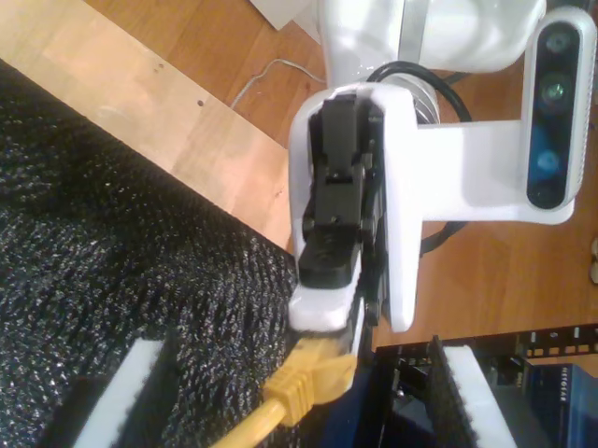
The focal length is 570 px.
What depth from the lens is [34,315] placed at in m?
0.46

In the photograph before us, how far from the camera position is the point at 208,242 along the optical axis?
0.57m

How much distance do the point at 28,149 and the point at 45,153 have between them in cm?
1.3

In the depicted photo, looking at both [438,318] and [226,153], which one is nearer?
[226,153]

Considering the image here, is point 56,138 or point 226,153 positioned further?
point 226,153

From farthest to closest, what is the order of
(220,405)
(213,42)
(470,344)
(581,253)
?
(581,253), (213,42), (470,344), (220,405)

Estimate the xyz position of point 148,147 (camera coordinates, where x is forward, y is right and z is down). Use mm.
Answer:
(674, -186, -88)

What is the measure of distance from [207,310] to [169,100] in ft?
0.95

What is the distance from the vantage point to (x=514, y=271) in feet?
8.31

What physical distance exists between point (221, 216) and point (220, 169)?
15.8cm

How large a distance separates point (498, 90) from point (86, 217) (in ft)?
8.21

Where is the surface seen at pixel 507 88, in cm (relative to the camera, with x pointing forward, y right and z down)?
(272.4, 95.8, -63.6)

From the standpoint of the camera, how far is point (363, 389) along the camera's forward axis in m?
0.72

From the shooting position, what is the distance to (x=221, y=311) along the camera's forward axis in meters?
0.56

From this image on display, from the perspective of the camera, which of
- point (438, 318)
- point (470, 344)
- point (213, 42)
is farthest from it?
point (438, 318)

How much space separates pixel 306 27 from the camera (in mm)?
2120

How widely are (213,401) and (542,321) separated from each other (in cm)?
265.8

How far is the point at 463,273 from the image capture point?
2.30 metres

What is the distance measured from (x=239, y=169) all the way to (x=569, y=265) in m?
2.52

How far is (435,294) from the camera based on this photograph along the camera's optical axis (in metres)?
2.17

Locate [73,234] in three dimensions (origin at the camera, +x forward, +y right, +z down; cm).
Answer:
(48.7, -19.8, 1.1)

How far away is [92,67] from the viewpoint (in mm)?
653

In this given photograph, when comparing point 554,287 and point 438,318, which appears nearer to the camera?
point 438,318
